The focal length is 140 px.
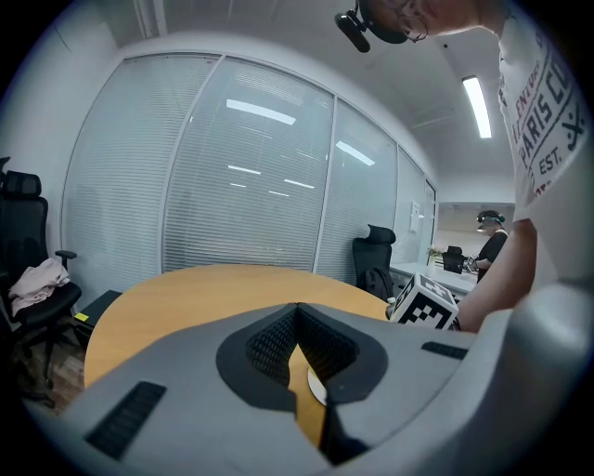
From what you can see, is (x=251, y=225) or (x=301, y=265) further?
(x=301, y=265)

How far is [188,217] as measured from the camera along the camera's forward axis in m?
0.717

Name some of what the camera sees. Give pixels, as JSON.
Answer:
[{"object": "plate", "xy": [316, 386]}]

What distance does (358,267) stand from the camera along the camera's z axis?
3.637ft

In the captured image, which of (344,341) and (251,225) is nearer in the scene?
(344,341)

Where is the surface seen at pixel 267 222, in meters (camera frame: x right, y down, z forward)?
(-0.192, -0.090, 0.915)

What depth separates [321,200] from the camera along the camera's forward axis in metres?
1.055

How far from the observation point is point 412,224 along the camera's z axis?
1.763 metres

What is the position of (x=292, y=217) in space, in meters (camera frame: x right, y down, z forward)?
(-0.027, -0.136, 0.980)

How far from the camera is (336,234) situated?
1.140 m

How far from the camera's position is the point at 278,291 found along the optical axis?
22.81 inches

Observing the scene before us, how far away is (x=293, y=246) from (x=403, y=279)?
121.0cm

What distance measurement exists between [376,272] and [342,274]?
301 millimetres

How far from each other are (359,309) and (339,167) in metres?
1.058

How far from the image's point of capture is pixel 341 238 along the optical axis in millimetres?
1164

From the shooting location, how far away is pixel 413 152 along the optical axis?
1.694 meters

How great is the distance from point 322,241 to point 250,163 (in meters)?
0.767

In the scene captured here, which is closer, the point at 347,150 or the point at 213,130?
the point at 213,130
